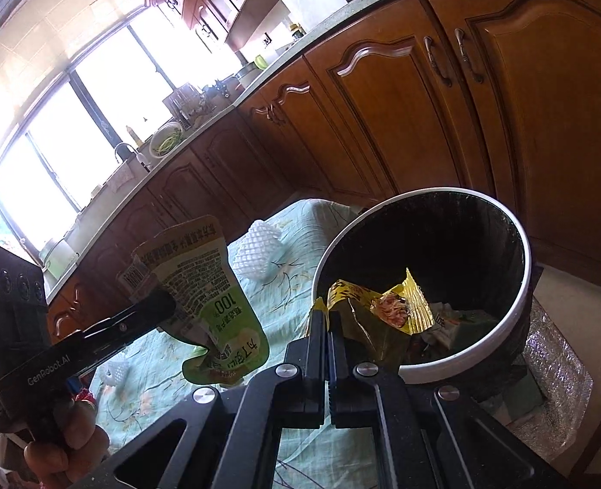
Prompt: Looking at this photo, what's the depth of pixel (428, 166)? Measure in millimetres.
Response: 650 millimetres.

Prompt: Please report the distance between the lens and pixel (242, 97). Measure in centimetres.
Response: 122.6 centimetres.

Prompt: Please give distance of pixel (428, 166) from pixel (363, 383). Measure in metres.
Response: 0.714 metres.

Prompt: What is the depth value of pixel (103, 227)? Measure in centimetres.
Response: 129.3 centimetres.

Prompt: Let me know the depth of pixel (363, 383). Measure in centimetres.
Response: 7.2 centimetres.

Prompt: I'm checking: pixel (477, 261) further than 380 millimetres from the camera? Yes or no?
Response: No.

